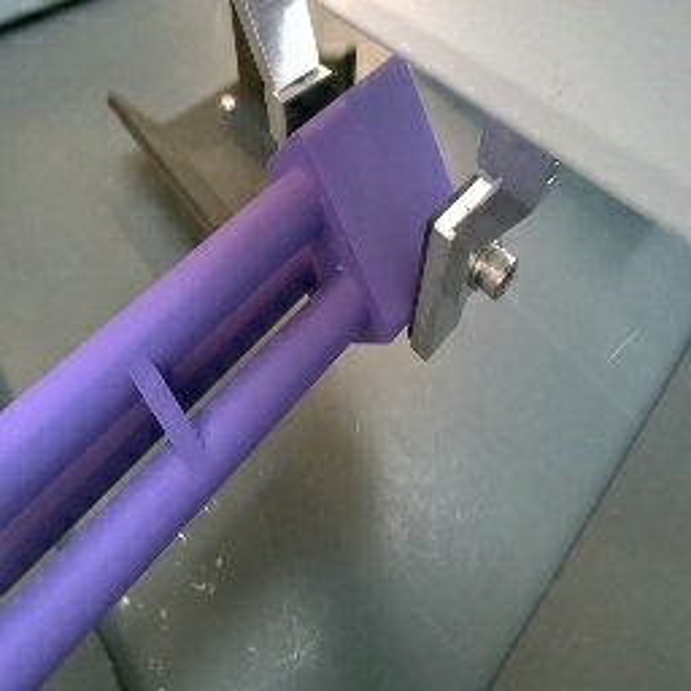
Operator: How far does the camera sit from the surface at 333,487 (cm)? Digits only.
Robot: 21
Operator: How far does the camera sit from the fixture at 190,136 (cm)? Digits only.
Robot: 30
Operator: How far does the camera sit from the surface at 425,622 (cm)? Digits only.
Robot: 18
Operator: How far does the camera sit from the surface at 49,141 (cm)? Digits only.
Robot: 30
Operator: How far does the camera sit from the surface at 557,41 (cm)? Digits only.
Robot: 6
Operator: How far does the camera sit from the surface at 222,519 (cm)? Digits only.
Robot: 20
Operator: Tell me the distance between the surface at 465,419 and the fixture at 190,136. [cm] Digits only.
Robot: 24
